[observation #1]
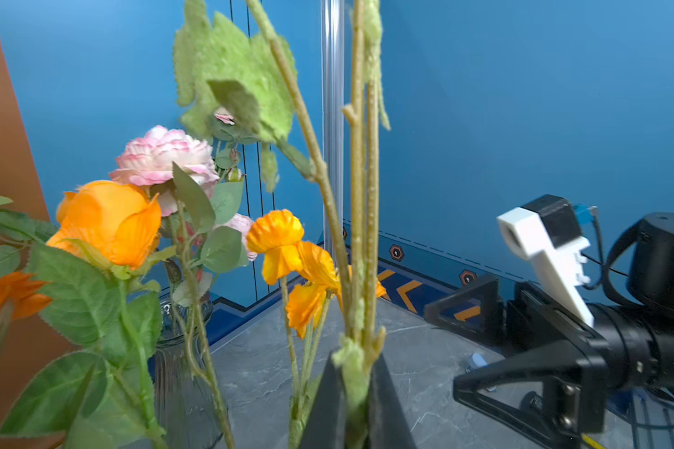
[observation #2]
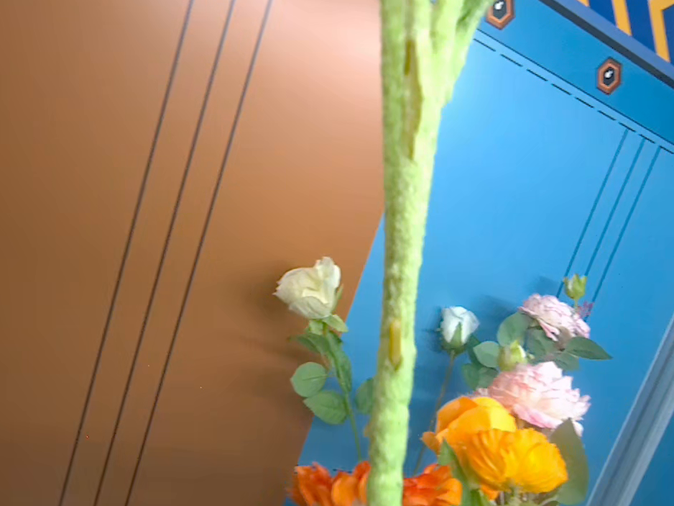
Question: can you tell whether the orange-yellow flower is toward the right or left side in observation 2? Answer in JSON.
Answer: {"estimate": "right"}

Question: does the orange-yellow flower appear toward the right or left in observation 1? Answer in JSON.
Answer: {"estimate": "left"}

